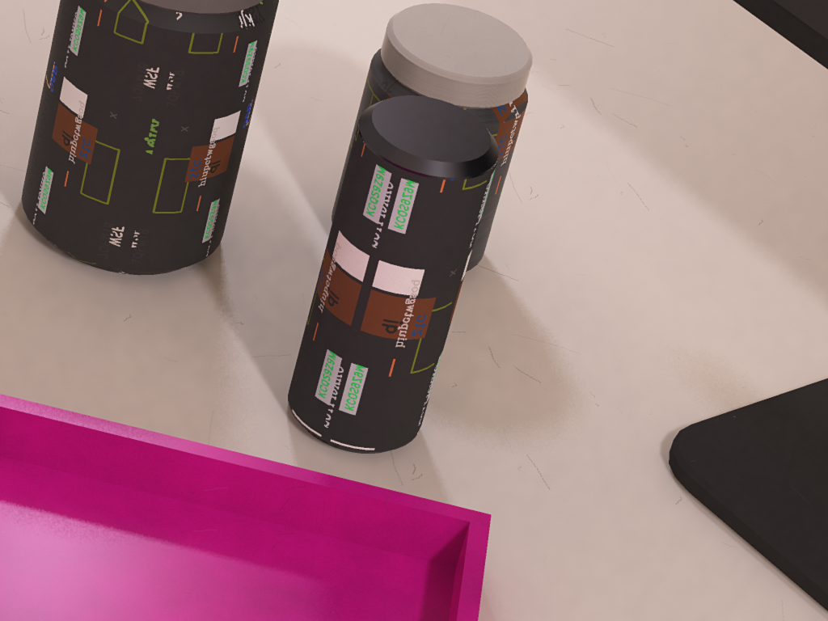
> Can you tell whether the can is broader than 0.1 meters? Answer yes or no.
no
> Please report the distance between the lens and the can.
1.25 meters from the camera.
> From the image, estimate how long the can really is.
Maybe 0.14 meters.
